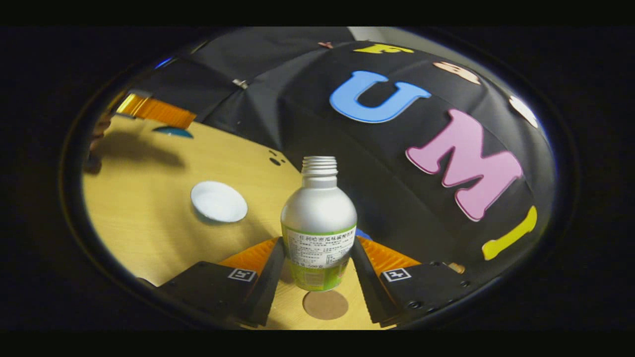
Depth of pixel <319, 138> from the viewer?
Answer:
55.8cm
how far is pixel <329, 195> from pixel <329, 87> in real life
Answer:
60.8cm
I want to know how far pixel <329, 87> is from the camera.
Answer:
47.3cm
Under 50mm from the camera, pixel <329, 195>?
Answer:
no
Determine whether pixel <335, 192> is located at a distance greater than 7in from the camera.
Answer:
no
